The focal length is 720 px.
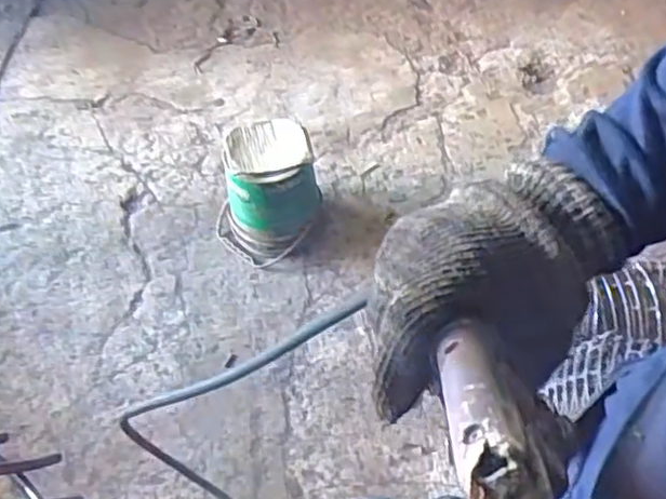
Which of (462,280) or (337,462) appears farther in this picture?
(337,462)

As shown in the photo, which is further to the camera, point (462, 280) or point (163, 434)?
point (163, 434)

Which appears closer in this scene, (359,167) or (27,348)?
(27,348)

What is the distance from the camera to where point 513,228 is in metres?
0.35

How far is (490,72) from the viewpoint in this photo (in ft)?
6.13

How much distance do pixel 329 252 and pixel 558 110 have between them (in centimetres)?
68.7

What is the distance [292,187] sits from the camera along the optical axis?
140.6cm

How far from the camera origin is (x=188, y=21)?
2021 millimetres

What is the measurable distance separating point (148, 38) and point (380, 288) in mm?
1786

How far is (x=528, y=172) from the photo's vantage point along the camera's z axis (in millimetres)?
382

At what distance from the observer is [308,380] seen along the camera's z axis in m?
1.35

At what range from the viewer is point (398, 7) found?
202.7cm

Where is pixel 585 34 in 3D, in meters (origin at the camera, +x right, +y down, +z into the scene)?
(0.683, -0.583, 1.942)

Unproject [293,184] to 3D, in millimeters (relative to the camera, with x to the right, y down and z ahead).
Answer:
(-77, -128, 1403)

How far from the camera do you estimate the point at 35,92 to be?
1825 millimetres

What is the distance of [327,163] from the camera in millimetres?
1679

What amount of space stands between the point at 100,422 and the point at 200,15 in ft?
3.99

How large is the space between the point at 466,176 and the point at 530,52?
1.641ft

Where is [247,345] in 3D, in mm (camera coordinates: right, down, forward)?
(-167, 186, 1398)

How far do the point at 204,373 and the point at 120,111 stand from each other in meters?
0.77

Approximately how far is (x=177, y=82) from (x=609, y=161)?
1628 millimetres

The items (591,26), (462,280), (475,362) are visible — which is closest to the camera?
(475,362)

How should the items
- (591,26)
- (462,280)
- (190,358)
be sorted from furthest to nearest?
(591,26) → (190,358) → (462,280)
